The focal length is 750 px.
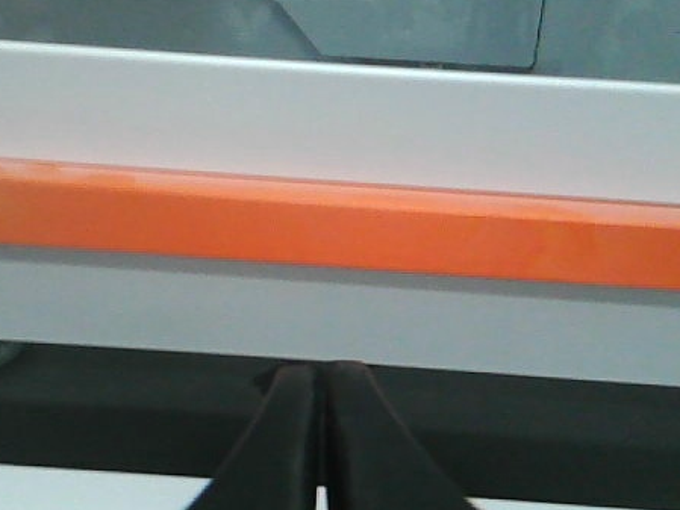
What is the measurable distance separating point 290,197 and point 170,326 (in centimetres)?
6.2

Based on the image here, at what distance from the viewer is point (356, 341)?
0.814ft

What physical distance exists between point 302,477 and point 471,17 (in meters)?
0.889

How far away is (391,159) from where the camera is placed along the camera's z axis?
240 mm

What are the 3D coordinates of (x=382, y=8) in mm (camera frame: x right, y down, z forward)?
(51, -299, 897)

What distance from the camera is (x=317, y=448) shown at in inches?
4.03

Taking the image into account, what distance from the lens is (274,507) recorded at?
0.078 meters

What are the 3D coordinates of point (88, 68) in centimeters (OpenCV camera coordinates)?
(-7.9, -5.8, 23.1)

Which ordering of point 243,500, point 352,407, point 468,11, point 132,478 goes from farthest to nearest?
1. point 468,11
2. point 132,478
3. point 352,407
4. point 243,500

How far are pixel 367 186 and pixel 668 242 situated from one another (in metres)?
0.092

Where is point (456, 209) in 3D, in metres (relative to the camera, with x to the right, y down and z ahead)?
(0.035, -0.014, 0.227)

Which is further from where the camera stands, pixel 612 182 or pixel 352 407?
pixel 612 182

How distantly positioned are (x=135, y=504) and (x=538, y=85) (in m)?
0.189

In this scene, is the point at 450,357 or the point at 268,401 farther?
the point at 450,357

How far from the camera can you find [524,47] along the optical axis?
90.8 centimetres

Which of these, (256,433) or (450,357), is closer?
(256,433)

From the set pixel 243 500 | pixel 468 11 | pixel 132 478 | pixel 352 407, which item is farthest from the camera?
pixel 468 11

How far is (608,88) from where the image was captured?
0.757 feet

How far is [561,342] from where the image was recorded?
24.6 centimetres

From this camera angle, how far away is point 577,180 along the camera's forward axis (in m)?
0.242

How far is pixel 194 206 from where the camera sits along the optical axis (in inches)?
8.77

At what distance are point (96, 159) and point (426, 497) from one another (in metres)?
0.193

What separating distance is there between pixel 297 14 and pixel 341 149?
71.1 cm
